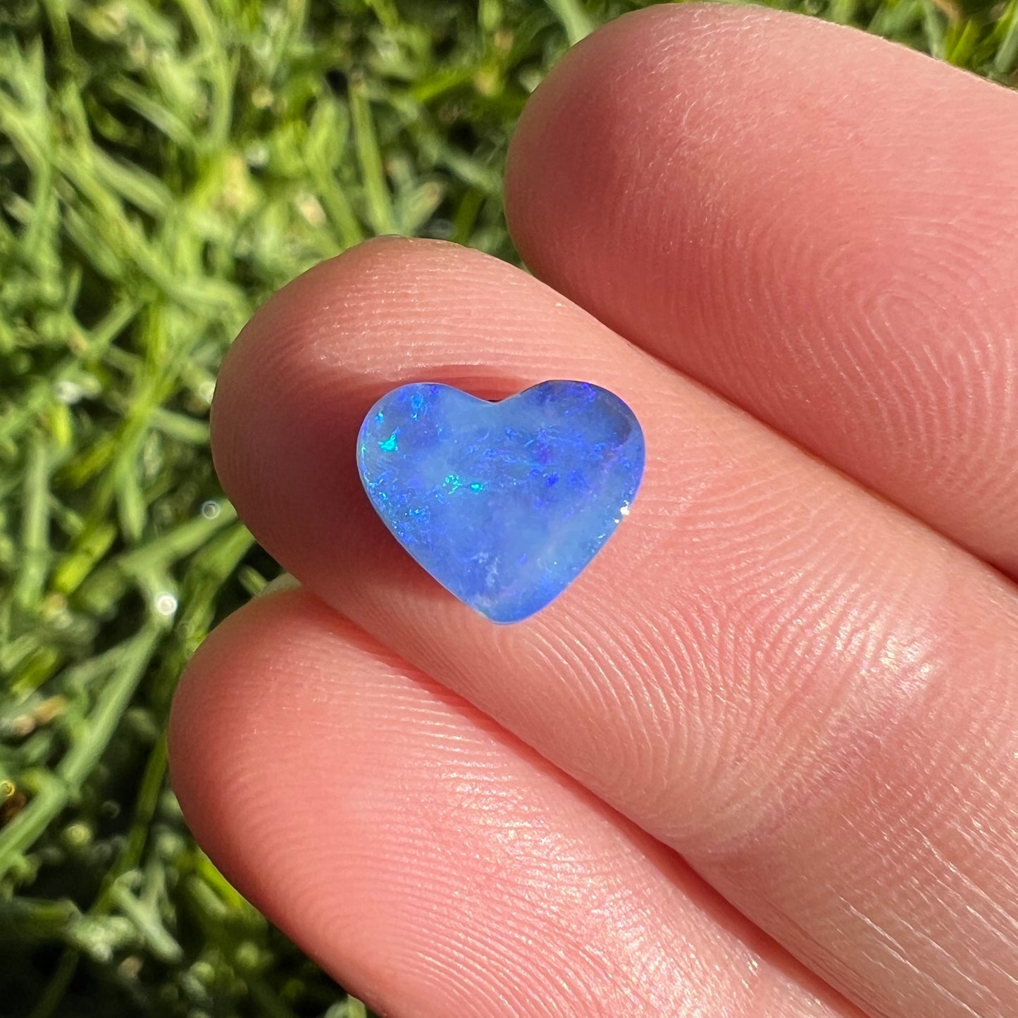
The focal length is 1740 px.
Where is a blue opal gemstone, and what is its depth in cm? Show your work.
Location: (502, 485)
Endpoints: (361, 480), (634, 489)
Size in pixels = sqrt((634 - 361)^2 + (489 - 480)^2) = 273 px
True size: about 1.0 cm
Depth = focal length * true size / size in pixels = 1740 * 1.0 / 273 = 6.4 cm
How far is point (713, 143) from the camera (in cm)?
6.9
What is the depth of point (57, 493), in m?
0.087
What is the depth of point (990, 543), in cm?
7.3
